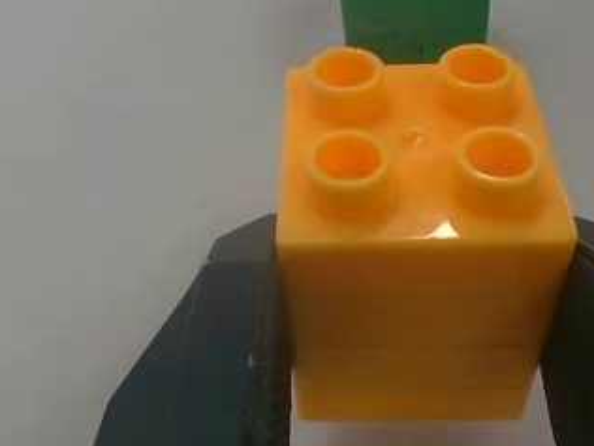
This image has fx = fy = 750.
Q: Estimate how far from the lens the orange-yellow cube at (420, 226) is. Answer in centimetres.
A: 7.9 centimetres.
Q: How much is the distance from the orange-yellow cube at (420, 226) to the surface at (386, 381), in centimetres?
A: 2.5 centimetres.
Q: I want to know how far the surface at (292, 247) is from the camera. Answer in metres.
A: 0.080 metres.
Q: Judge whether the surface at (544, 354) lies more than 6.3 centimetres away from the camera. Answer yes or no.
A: Yes.
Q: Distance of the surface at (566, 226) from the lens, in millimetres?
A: 77 millimetres.
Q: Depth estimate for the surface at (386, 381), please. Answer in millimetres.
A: 94 millimetres.
